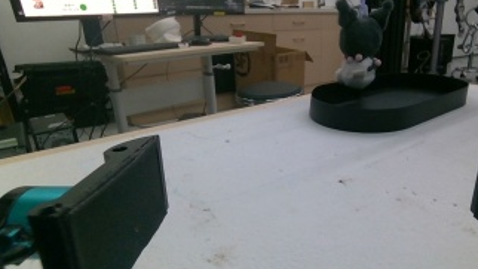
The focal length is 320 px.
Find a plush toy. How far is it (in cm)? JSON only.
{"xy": [361, 27], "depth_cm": 47.5}
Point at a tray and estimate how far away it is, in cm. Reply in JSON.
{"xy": [389, 97], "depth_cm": 55.5}
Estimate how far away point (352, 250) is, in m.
0.20
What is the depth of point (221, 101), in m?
2.72
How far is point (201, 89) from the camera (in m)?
2.14
